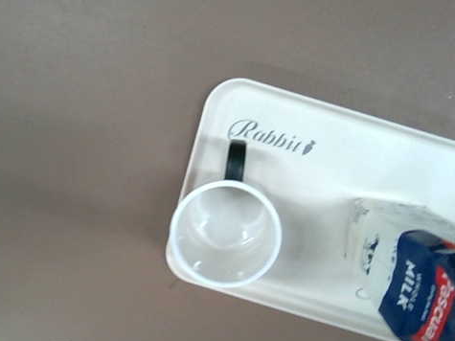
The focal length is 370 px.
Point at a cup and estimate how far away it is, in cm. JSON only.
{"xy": [224, 233], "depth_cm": 40.7}
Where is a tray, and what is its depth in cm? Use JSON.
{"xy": [327, 136], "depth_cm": 37.2}
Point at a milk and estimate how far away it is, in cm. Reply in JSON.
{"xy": [442, 299], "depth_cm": 22.9}
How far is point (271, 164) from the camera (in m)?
0.384
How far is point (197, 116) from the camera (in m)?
0.380
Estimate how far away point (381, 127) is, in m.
0.365
